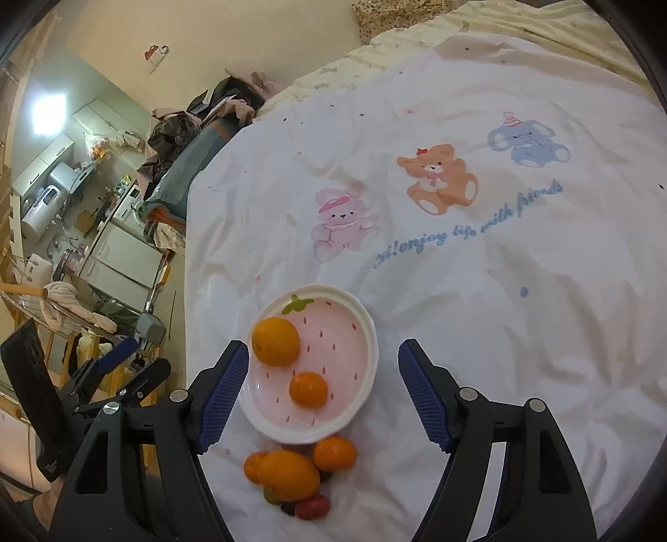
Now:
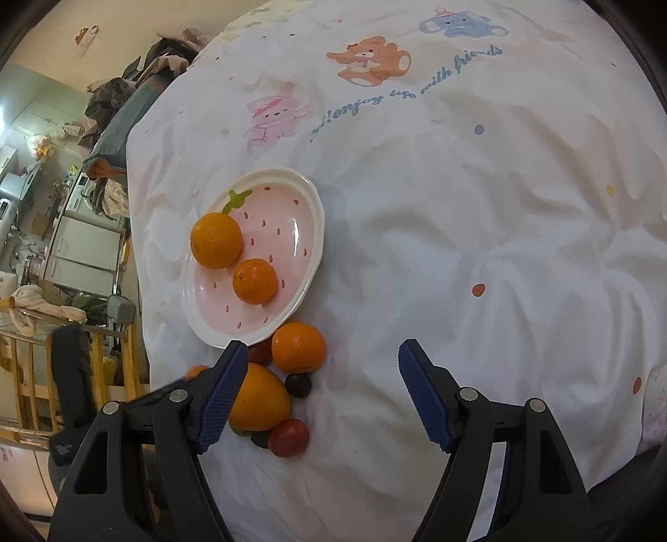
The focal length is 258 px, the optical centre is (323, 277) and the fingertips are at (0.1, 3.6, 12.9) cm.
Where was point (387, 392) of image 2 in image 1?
[401, 501]
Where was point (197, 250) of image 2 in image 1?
[259, 350]
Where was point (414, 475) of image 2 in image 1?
out of view
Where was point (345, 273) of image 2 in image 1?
[387, 403]
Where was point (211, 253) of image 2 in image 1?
[272, 356]
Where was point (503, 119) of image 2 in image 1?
[547, 285]
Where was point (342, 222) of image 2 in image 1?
[393, 362]
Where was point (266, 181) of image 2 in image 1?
[328, 297]
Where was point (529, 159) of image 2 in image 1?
[558, 330]
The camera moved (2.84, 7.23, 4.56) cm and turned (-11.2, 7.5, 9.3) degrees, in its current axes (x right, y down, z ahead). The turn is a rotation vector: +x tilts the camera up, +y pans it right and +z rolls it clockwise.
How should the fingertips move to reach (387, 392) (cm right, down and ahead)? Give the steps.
In image 1: (401, 501)
Lens distortion: too large to triangulate
Depth by eye ≈ 15.0 cm
Right of the camera ≈ 4.1 cm
Down from the camera ≈ 7.3 cm
From the fingertips = (right, down, depth) - fingertips = (4.1, 7.3, 15.0) - (0.1, 3.6, 12.9) = (4.0, 3.7, 2.1) cm
Would the fingertips close on that exact spot? no
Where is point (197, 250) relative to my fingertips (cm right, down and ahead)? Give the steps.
In image 1: (259, 350)
Lens distortion: too large to triangulate
Depth by eye ≈ 25.1 cm
Right of the camera ≈ -13.4 cm
Down from the camera ≈ -2.9 cm
From the fingertips = (right, down, depth) - fingertips = (-13.4, -2.9, 25.1) - (0.1, 3.6, 12.9) = (-13.5, -6.5, 12.2) cm
Would the fingertips close on that exact spot? no
